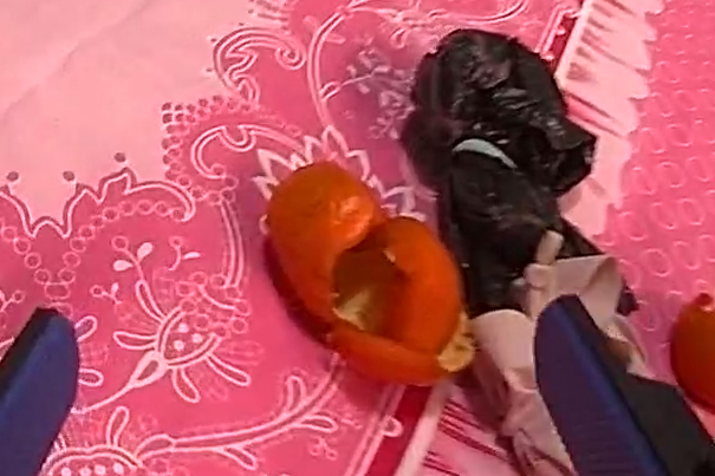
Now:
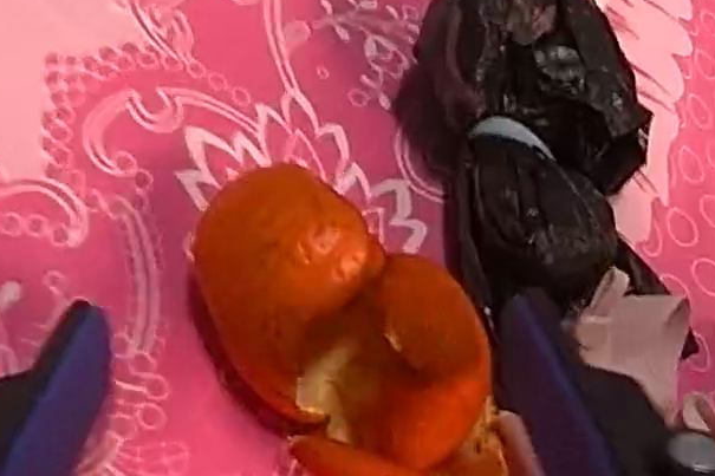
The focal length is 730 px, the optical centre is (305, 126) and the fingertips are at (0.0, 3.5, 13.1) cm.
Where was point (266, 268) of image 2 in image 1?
[311, 223]
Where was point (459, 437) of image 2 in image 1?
[440, 329]
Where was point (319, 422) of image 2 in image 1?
[351, 323]
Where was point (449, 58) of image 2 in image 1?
[433, 99]
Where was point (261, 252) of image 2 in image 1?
[307, 213]
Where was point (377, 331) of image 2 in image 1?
[382, 255]
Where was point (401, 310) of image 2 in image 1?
[397, 244]
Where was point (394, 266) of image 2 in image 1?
[392, 220]
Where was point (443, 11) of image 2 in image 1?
[428, 66]
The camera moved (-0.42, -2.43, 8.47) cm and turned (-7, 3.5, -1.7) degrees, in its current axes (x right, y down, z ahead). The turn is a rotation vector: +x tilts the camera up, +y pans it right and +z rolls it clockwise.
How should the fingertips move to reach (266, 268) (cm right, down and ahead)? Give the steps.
In image 1: (311, 223)
Lens distortion: small
Without the rotation = (311, 223) rotated by (7, -3.5, 1.7) degrees = (265, 133)
Parallax in y = 133 - 268 = -135 px
Pixels from centre = 133 - 126 = 7 px
Depth = (focal length × move down - pixels from centre × move ahead) / parallax = (730 × (-2.43) - 7 × 8.47) / (-135) = (-1773.9 - 59.29) / (-135) = -1833.19 / (-135) = 13.6 cm
Right of the camera = (x - centre x) × depth / focal length = (266 - 305) × 13.6 / 730 = -0.7 cm
Down from the camera = (y - centre y) × depth / focal length = (268 - 126) × 13.6 / 730 = 2.6 cm
From the fingertips = (right, down, depth) - fingertips = (-0.7, 2.6, 13.6) - (0.0, 3.5, 13.1) = (-0.7, -0.9, 0.5) cm
Between the fingers? maybe
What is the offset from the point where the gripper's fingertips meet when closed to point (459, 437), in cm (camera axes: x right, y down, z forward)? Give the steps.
In image 1: (440, 329)
Lens distortion: large, but it mostly cancels out here
Without the rotation = (440, 329) rotated by (7, -3.5, 1.7) degrees = (387, 237)
Parallax in y = 237 - 437 = -200 px
Pixels from centre = 237 - 126 = 111 px
Depth = (focal length × move down - pixels from centre × move ahead) / parallax = (730 × (-2.43) - 111 × 8.47) / (-200) = (-1773.9 - 940.17) / (-200) = -2714.07 / (-200) = 13.6 cm
Right of the camera ≈ 3.1 cm
Down from the camera ≈ 6.3 cm
From the fingertips = (right, down, depth) - fingertips = (3.1, 6.3, 13.6) - (0.0, 3.5, 13.1) = (3.1, 2.8, 0.5) cm
Between the fingers? no
